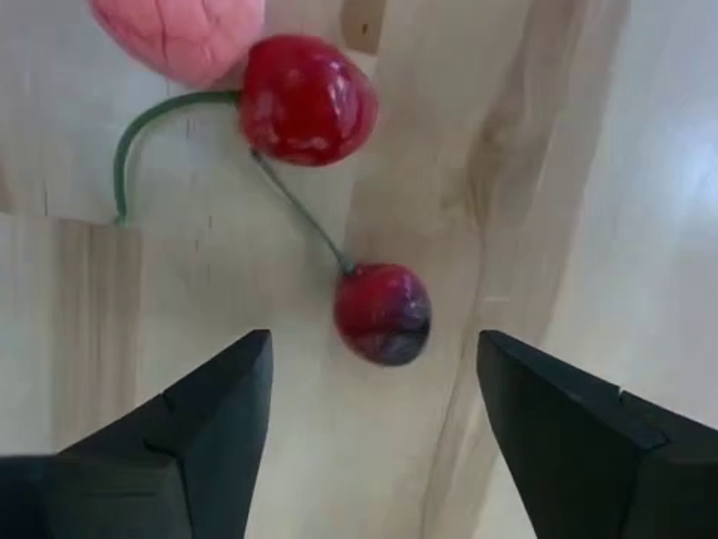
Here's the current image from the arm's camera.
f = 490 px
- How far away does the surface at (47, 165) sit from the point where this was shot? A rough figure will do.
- around 10 centimetres
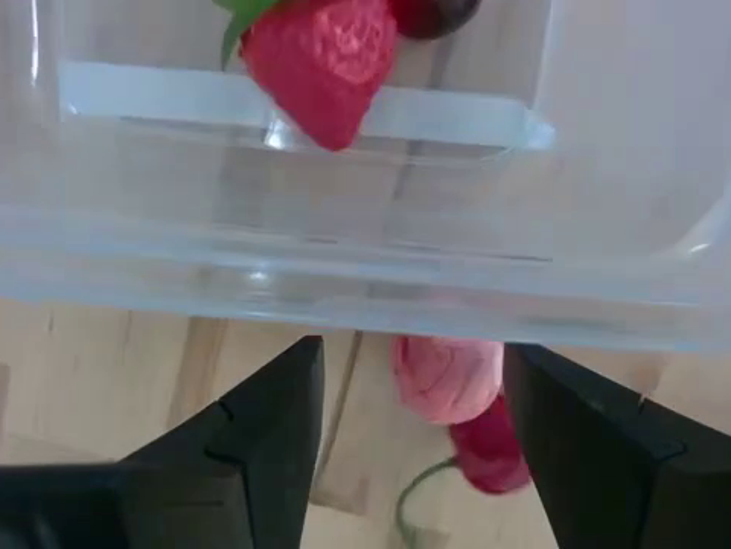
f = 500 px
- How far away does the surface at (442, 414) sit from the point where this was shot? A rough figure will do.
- around 13 centimetres
